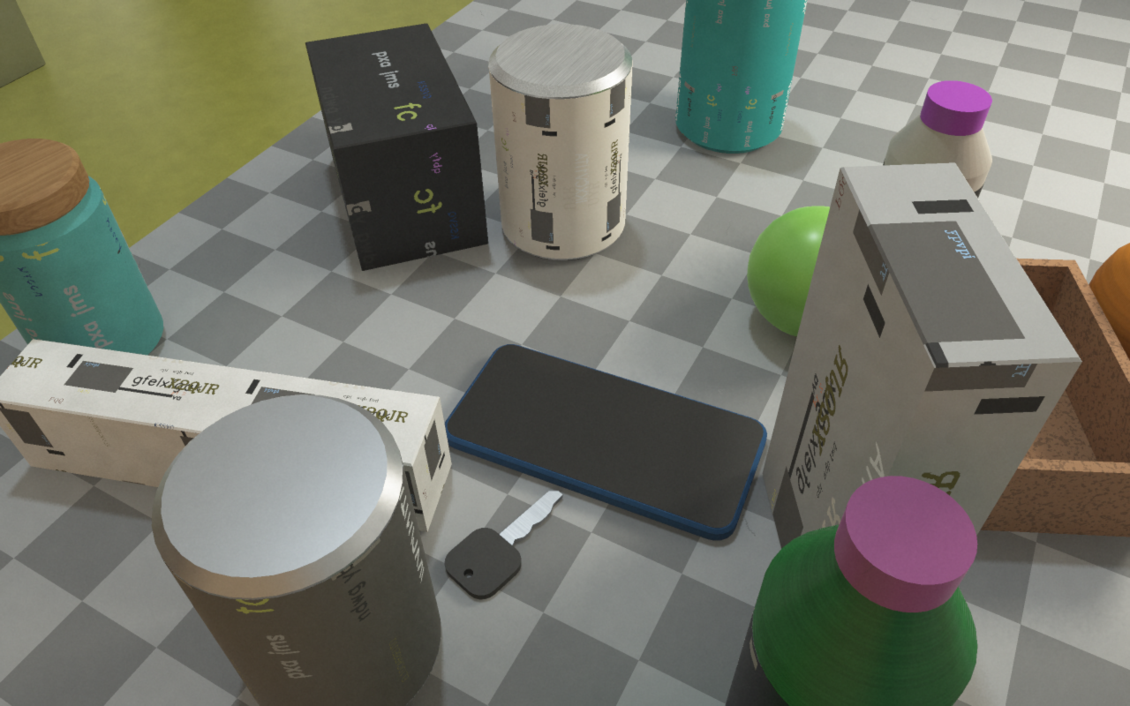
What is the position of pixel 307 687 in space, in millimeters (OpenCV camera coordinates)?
(-83, 107, 278)

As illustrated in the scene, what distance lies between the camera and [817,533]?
240 mm

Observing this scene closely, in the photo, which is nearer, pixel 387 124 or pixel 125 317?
pixel 125 317

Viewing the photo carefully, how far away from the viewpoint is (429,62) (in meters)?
0.496

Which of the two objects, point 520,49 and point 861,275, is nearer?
point 861,275

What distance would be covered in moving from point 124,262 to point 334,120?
126mm

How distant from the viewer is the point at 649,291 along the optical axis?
18.86 inches

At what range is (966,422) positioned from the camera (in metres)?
0.230

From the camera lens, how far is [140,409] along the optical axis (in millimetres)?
359

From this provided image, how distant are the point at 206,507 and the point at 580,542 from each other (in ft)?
0.542

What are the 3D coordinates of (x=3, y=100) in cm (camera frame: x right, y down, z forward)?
(-138.4, -62.3, 213.1)

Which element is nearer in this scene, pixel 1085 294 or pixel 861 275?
pixel 861 275

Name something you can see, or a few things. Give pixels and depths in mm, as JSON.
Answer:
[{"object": "key", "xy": [495, 552], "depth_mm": 362}, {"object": "box", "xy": [400, 145], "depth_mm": 446}]

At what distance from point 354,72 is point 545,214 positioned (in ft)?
0.451

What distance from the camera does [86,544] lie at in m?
0.371

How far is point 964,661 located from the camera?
8.68 inches

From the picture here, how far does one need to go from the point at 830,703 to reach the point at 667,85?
0.506 metres

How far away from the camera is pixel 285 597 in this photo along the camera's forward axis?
0.238 metres
